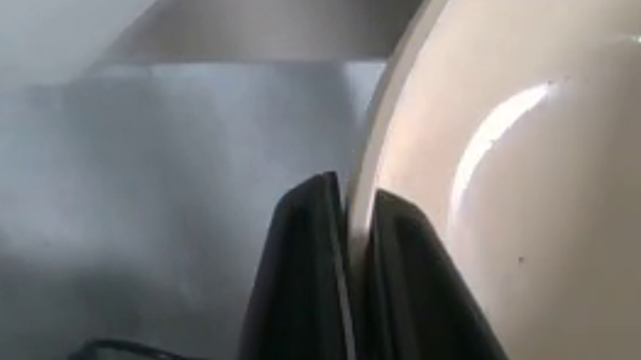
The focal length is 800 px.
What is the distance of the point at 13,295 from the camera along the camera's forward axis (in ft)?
2.351

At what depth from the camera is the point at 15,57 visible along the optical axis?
0.546 m

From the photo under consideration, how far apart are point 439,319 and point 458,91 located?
0.216 feet

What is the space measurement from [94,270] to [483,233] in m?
0.652

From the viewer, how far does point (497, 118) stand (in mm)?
162

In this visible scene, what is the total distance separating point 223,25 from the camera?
71.1 centimetres

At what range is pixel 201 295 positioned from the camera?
0.825 meters

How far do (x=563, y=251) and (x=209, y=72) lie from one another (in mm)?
691

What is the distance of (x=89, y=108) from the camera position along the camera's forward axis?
2.503 ft

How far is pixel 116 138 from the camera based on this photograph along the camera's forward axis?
0.775 m

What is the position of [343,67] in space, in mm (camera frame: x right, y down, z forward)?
(25, -126, 914)

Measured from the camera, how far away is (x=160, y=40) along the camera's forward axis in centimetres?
67.5

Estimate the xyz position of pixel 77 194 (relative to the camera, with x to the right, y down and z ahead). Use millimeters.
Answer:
(-232, 14, 752)

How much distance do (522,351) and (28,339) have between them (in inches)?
25.57

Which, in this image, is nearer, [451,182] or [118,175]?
[451,182]

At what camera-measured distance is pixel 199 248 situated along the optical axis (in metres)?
0.822

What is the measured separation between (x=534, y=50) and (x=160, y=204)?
675 millimetres

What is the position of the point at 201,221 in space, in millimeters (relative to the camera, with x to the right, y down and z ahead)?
(-124, 44, 824)

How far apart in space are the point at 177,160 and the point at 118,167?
0.062 metres
